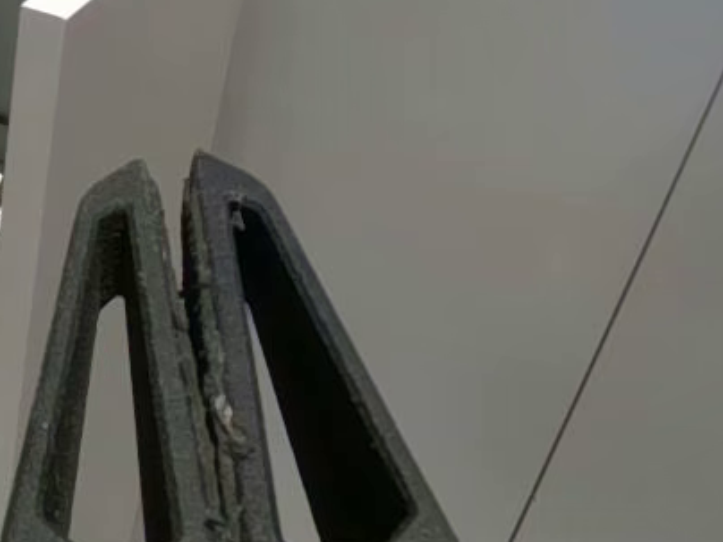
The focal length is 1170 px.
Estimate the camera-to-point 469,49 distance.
It's 77.2 centimetres away.

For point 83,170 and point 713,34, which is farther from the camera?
It would be point 713,34.

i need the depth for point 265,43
Close to 79.3 centimetres.

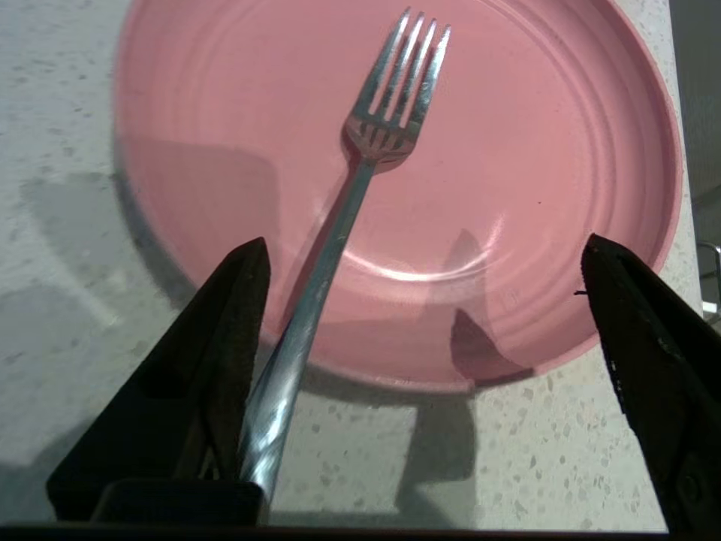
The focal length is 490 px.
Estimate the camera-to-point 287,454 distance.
It's 15.3 centimetres away.

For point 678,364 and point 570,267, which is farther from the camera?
It would be point 570,267.

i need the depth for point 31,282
Close to 15.4 centimetres.

